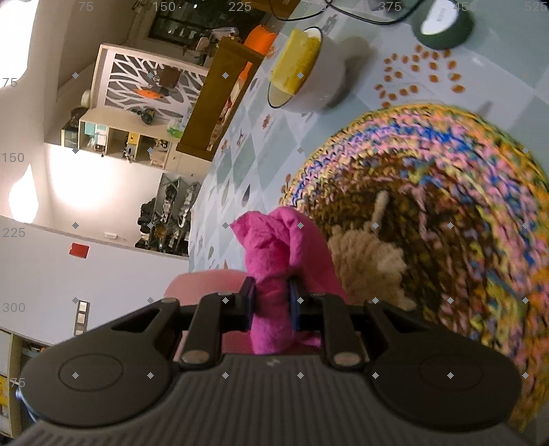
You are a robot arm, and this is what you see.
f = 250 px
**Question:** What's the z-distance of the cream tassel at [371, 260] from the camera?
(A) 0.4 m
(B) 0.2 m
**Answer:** (B) 0.2 m

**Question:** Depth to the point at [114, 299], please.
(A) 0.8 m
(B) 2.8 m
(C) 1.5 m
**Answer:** (C) 1.5 m

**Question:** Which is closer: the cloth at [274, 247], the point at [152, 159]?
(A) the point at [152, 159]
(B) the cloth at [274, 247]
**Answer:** (B) the cloth at [274, 247]

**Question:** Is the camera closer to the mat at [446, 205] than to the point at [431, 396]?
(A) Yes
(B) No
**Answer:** (B) No

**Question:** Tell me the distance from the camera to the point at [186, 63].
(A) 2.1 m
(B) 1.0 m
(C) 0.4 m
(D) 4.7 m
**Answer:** (A) 2.1 m

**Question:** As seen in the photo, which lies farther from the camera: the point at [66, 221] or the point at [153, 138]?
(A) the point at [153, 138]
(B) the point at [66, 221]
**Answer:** (B) the point at [66, 221]

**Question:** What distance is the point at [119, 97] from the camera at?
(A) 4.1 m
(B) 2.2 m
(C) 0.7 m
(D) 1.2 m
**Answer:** (B) 2.2 m

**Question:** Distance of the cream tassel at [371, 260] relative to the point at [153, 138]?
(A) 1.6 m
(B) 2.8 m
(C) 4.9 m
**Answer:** (B) 2.8 m

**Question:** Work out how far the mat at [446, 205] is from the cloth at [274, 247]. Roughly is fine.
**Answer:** 0.1 m

